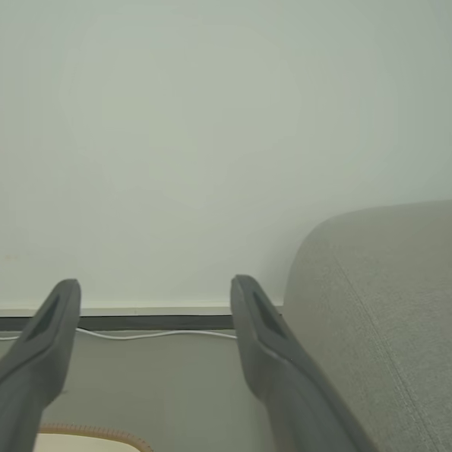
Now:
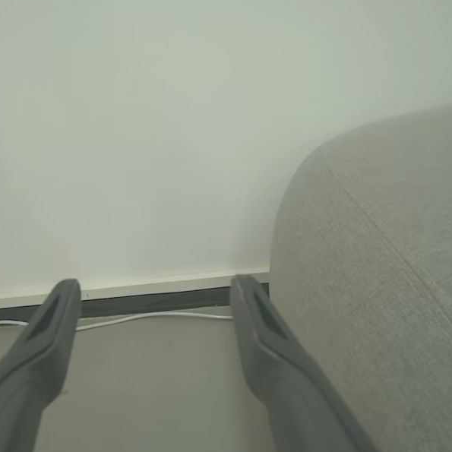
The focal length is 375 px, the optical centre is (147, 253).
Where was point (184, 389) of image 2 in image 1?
[210, 390]
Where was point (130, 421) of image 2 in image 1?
[168, 410]
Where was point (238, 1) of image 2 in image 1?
[274, 115]
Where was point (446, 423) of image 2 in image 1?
[367, 379]
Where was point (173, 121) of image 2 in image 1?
[219, 189]
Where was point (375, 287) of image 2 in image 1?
[344, 315]
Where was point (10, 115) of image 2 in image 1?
[100, 175]
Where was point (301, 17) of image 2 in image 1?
[317, 129]
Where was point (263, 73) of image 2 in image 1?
[288, 162]
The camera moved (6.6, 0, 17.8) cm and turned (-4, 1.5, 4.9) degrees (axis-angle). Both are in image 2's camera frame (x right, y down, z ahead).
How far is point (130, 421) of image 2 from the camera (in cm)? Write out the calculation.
In image 1: (168, 410)
Lens distortion: small
With the camera's turn undone = (168, 410) rotated by (4, -1.5, -4.9) degrees = (170, 378)
Disparity in y = 378 - 421 = -43 px
Pixels from centre = 378 - 253 = 125 px
Depth = (focal length × move down - pixels from centre × move ahead) / disparity = (375 × 0 - 125 × 17.8) / (-43) = (0 - 2225) / (-43) = -2225 / (-43) = 51.7 cm
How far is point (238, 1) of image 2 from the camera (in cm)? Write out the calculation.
In image 1: (274, 115)
Lens distortion: too large to triangulate
Depth ≈ 41.4 cm
